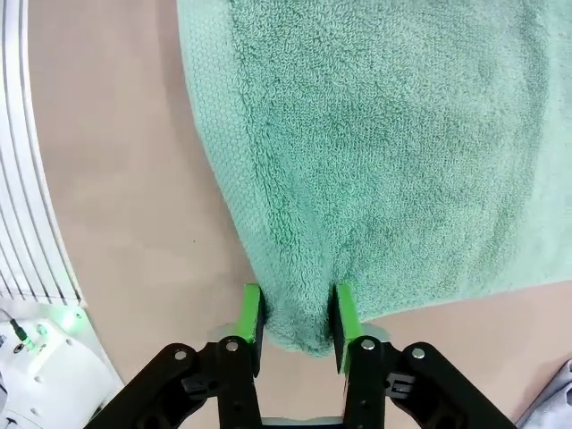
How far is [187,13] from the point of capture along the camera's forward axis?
0.105 meters

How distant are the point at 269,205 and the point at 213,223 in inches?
1.44

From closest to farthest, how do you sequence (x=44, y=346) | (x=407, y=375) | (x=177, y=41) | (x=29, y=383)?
(x=407, y=375), (x=177, y=41), (x=29, y=383), (x=44, y=346)

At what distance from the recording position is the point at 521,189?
144mm

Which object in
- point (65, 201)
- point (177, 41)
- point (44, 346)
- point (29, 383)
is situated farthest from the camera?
point (44, 346)

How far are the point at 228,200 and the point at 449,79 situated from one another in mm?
111

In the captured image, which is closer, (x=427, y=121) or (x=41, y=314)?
(x=427, y=121)

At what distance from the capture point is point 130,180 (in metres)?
0.144

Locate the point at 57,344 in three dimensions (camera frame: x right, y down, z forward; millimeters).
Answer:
(-305, 165, 330)

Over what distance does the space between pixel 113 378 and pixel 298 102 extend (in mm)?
454

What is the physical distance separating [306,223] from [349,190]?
2.4cm

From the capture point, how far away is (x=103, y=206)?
0.149 metres

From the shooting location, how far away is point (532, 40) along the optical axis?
10.8cm

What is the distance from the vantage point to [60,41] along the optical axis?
0.370 ft

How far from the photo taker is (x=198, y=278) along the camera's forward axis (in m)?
0.167

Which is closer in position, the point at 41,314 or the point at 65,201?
the point at 65,201

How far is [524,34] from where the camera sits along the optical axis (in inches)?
4.26

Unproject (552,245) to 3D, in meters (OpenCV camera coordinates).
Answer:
(0.174, 0.017, 0.162)

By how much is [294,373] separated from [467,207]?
0.485 feet

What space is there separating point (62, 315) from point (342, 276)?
38.7cm

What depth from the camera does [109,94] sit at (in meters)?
0.127

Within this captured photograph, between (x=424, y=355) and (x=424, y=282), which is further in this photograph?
(x=424, y=282)

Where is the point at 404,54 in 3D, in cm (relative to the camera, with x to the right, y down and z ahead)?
(4.9, -6.9, 11.8)
